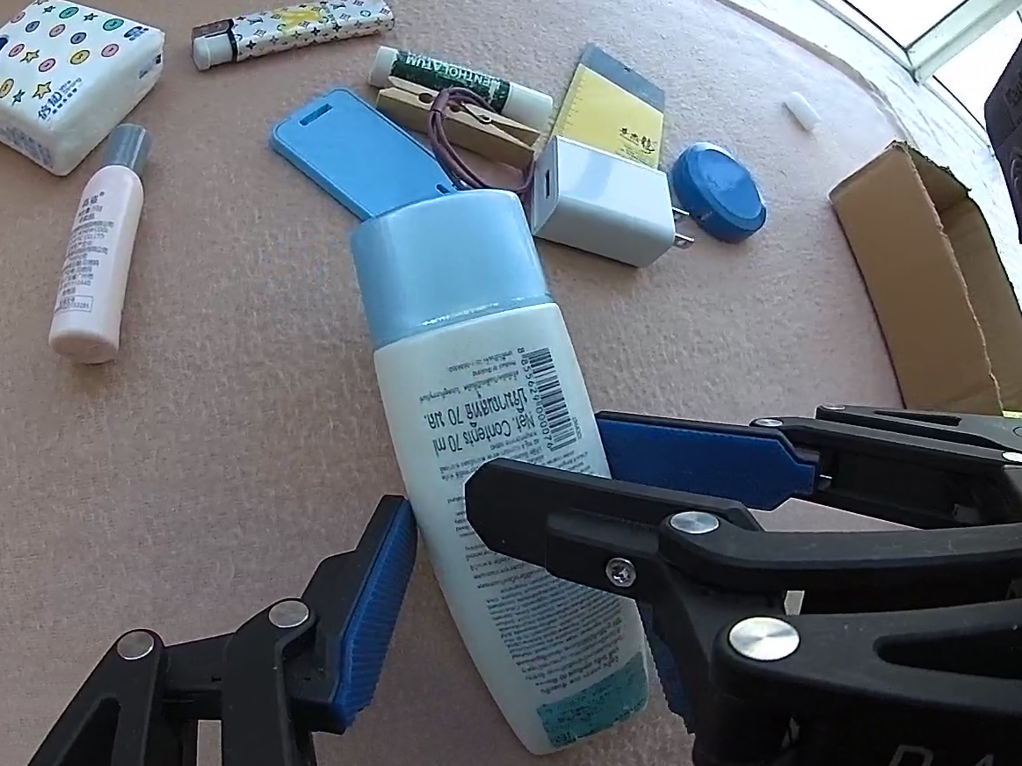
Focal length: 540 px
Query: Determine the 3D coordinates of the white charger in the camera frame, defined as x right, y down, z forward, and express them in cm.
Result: (2.7, -5.4, 17.0)
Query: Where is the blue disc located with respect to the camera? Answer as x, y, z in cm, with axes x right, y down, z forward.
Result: (8.4, -7.9, 21.5)
